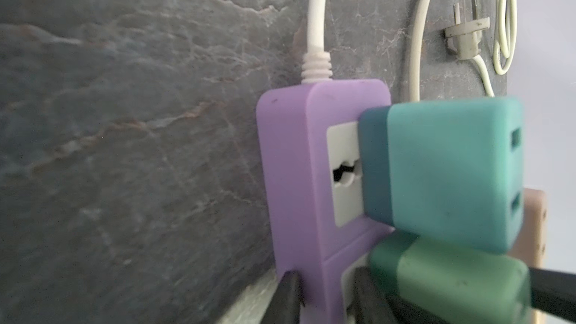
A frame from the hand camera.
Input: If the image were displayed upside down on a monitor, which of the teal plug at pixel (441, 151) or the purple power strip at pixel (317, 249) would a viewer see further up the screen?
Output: the purple power strip
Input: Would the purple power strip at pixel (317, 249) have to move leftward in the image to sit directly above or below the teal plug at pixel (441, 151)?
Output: no
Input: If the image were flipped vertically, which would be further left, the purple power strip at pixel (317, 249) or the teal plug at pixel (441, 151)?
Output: the purple power strip
